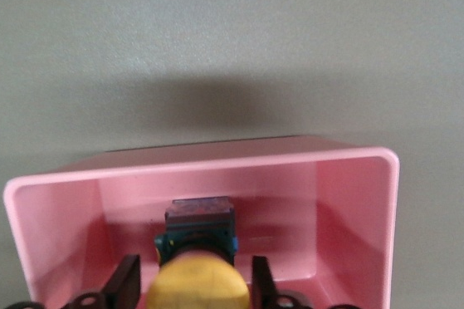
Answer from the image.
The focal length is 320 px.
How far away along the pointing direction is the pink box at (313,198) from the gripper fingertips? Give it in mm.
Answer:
36 mm
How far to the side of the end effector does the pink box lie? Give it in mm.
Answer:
right: 69 mm
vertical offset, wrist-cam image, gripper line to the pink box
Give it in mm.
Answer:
up: 30 mm
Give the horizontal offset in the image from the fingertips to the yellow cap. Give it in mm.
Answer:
right: 3 mm
